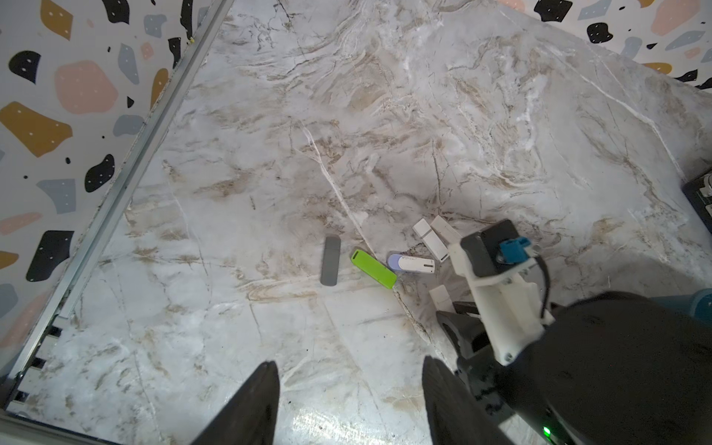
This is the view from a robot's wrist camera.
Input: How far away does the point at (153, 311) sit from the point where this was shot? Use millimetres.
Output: 259 mm
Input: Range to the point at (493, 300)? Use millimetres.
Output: 183 mm
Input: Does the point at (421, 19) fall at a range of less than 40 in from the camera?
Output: yes
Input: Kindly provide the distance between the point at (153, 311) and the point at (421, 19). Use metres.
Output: 0.517 m
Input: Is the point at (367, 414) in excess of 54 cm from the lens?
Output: no
